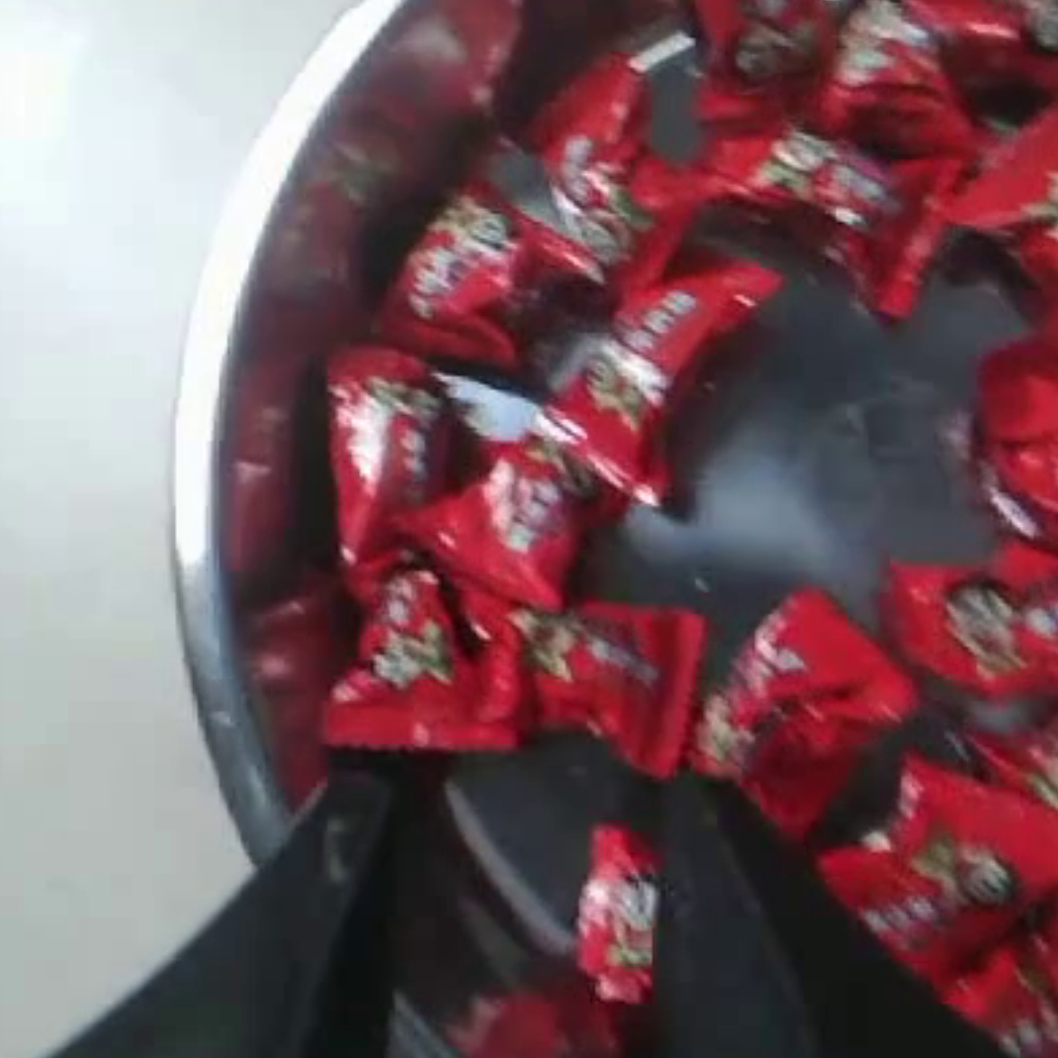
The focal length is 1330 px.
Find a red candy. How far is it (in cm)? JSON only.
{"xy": [607, 415], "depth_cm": 23.5}
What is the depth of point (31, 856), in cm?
25.1
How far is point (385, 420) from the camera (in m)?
0.228
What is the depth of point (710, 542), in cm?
23.5
